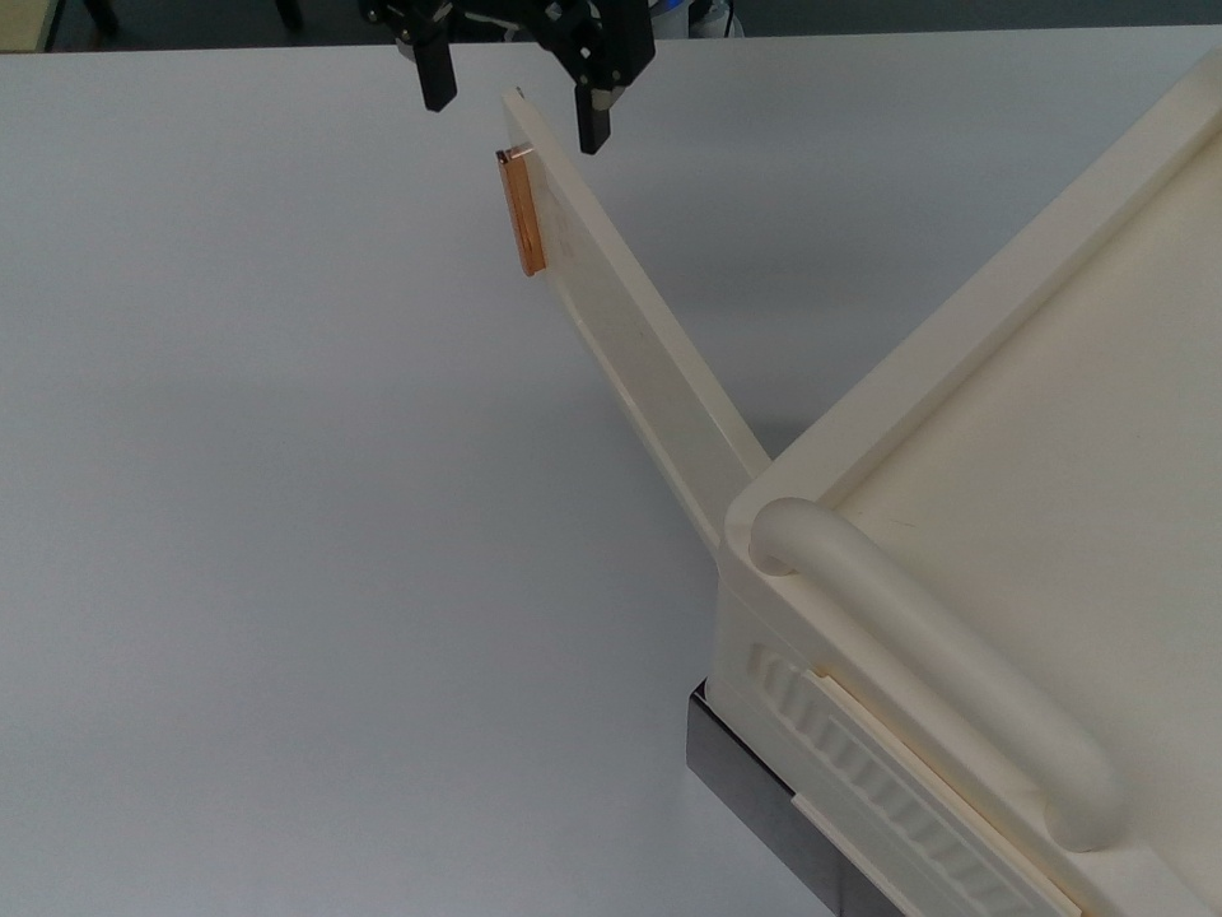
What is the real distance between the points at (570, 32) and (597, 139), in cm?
5.6
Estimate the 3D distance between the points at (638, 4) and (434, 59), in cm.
12.5
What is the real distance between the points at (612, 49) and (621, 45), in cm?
0.6
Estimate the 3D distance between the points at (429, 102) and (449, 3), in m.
0.07
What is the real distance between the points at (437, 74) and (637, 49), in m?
0.12
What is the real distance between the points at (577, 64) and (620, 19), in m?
0.04
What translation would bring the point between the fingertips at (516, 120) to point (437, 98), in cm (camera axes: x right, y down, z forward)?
-4.2, -1.2, 0.3
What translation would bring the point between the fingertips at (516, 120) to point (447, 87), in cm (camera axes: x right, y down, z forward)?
-3.8, -2.0, 0.9
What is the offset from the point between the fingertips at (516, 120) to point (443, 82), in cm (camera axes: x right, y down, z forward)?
-3.9, -2.2, 0.5
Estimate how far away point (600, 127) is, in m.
0.57
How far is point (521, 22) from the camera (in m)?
0.53
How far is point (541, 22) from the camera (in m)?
0.52
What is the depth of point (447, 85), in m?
0.61
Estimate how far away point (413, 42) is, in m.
0.57
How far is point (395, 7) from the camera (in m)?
0.57
